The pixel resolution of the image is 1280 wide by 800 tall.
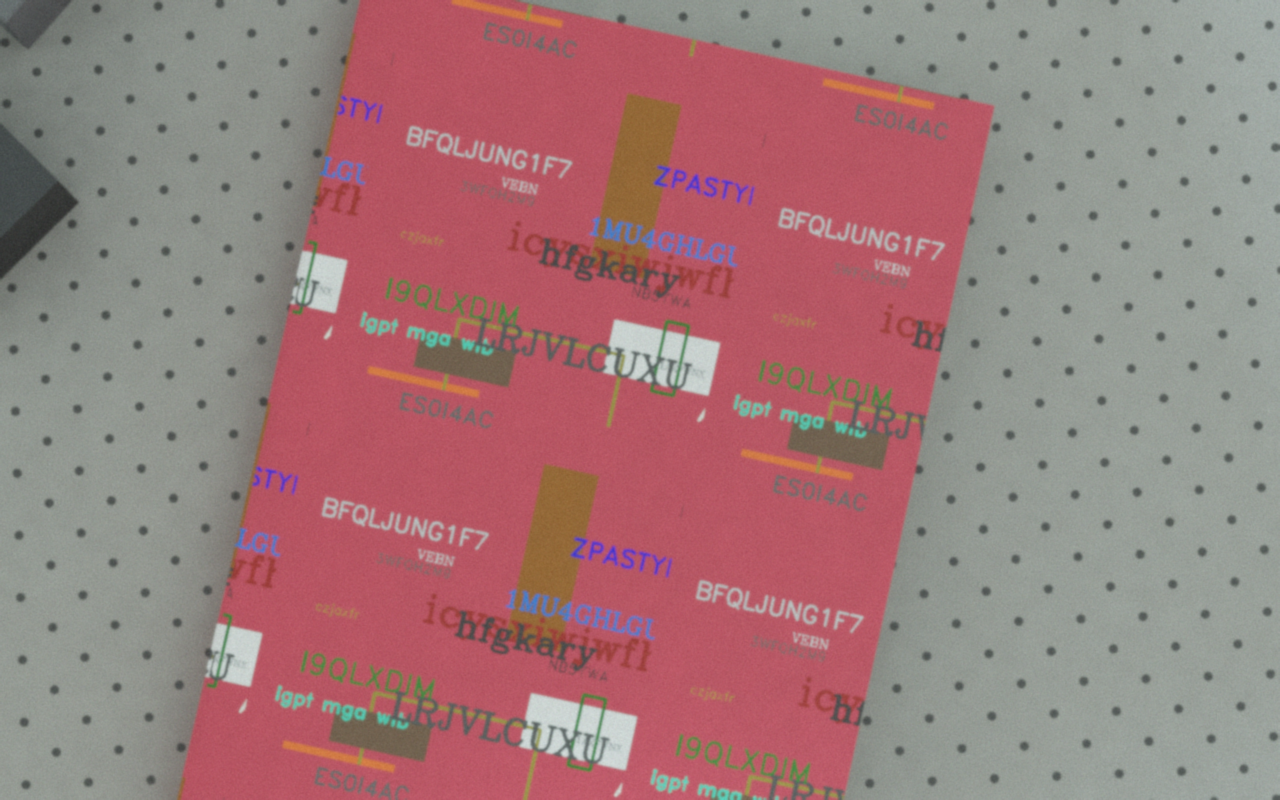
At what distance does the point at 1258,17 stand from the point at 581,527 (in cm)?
22.2

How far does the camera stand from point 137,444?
1208 millimetres

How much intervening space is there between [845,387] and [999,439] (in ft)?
0.157

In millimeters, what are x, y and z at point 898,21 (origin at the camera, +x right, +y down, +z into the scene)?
(67, -99, 1217)

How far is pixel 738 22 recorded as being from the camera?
1.217 metres

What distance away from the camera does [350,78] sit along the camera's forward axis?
1.194m

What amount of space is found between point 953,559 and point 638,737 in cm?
9.6

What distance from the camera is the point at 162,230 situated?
1213 mm

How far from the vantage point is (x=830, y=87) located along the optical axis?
1194 mm

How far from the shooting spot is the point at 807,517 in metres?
1.185

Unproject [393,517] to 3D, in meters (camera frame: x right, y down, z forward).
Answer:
(-0.063, 0.030, 1.185)

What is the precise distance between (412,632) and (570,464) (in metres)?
0.058

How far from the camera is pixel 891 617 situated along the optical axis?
1.205m

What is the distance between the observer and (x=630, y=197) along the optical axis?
119.2cm

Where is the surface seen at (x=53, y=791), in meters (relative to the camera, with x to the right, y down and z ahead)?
(-0.151, 0.101, 1.201)

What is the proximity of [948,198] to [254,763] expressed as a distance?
227mm

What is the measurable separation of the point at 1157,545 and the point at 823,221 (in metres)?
0.121

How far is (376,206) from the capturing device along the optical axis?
119.1 cm
